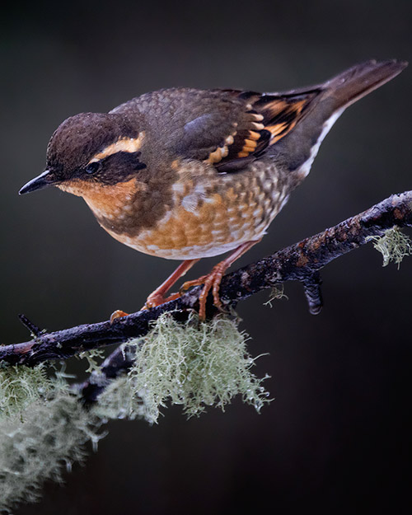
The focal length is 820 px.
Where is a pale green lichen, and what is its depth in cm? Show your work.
Pixel: (185, 370)
Opposite edges: (101, 395), (255, 358)
Size in the image = sqrt((255 - 101)^2 + (395 - 358)^2) = 158 px
Physical size ≈ 8.2 cm
Distance from the camera = focal length * physical size / size in the image = 820 * 8.2 / 158 = 42.6 cm
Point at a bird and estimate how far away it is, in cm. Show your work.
Pixel: (200, 165)
Opposite edges: (22, 191), (404, 66)
Size in the image = sqrt((404 - 22)^2 + (191 - 66)^2) = 402 px
Physical size ≈ 21.9 cm
Distance from the camera = focal length * physical size / size in the image = 820 * 21.9 / 402 = 44.7 cm
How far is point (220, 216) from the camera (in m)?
0.440
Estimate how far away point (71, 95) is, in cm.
50.8
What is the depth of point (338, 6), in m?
0.491
